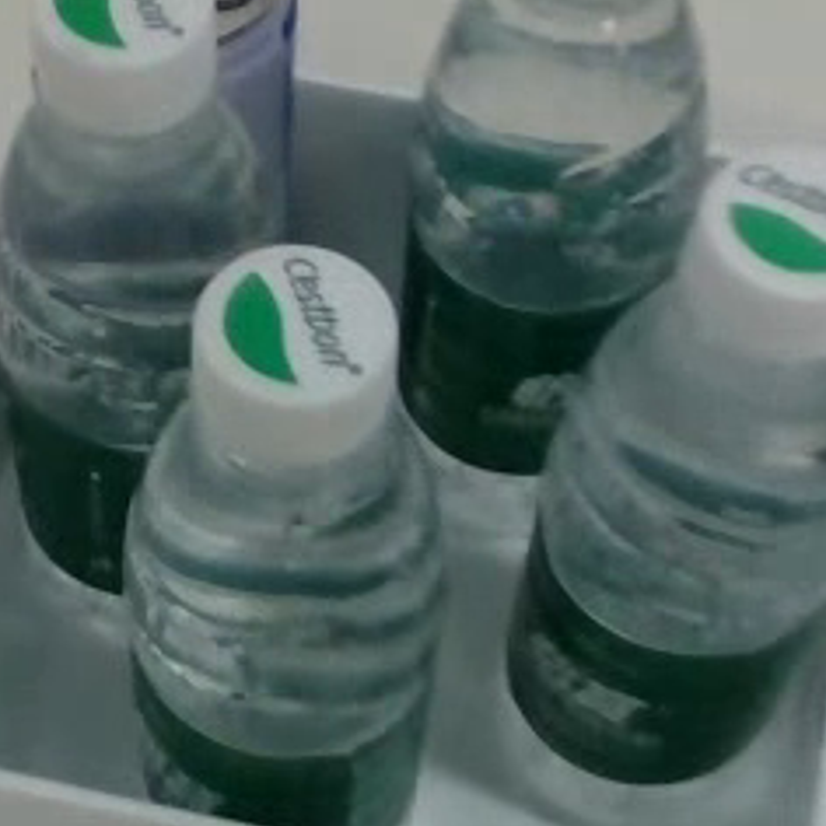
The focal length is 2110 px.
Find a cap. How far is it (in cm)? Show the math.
Location: (127, 8)
Edge pixels: (33, 35), (215, 35)
Span in the image = 215 - 33 = 182 px
Actual span ≈ 3.0 cm
Distance from the camera = focal length × actual span / span in the image = 2110 × 3.0 / 182 = 34.8 cm
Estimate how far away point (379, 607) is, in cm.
36.2
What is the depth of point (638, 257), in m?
0.43
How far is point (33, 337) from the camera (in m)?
0.41
